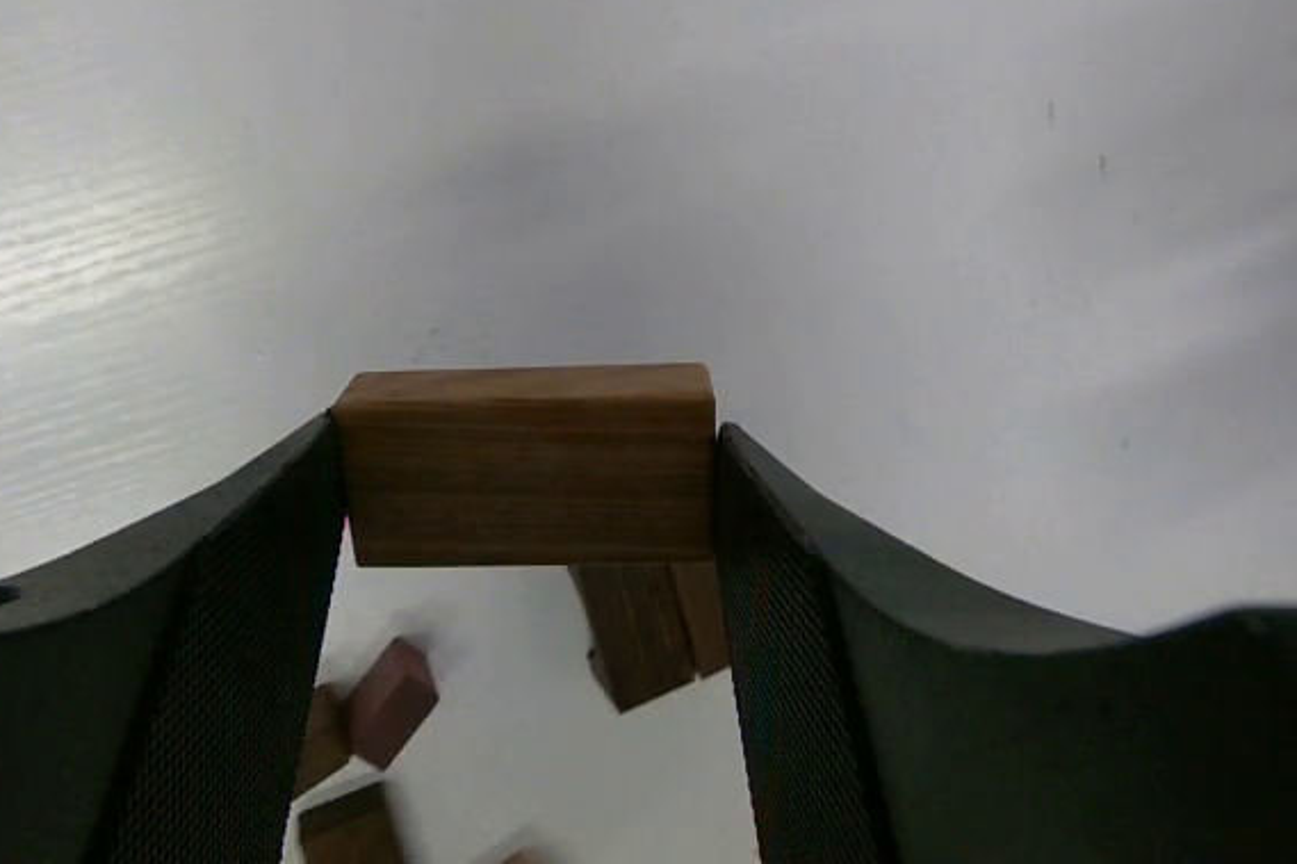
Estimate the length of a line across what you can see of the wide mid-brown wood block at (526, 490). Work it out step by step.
Real size ≈ 3.2 cm
Edges: (523, 371), (528, 565)
Size in the image = √((528 − 523)² + (565 − 371)²) = 194 px
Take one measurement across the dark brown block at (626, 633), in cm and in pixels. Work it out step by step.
Real size ≈ 3.0 cm
Edges: (595, 640), (682, 621)
Size in the image = √((682 − 595)² + (640 − 621)²) = 89 px
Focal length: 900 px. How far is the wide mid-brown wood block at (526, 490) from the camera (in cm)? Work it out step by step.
Distance from the camera = focal length × real size / size in the image = 900 × 3.2 / 194 = 14.8 cm
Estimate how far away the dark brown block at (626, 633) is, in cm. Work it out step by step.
Distance from the camera = focal length × real size / size in the image = 900 × 3.0 / 89 = 30.3 cm
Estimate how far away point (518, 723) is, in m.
0.319
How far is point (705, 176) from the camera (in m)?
0.319
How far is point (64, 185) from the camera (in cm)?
26.0
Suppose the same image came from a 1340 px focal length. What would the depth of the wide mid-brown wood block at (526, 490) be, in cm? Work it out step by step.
Distance from the camera = focal length × real size / size in the image = 1340 × 3.2 / 194 = 22.1 cm
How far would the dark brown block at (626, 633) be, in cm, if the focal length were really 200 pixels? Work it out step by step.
Distance from the camera = focal length × real size / size in the image = 200 × 3.0 / 89 = 6.7 cm
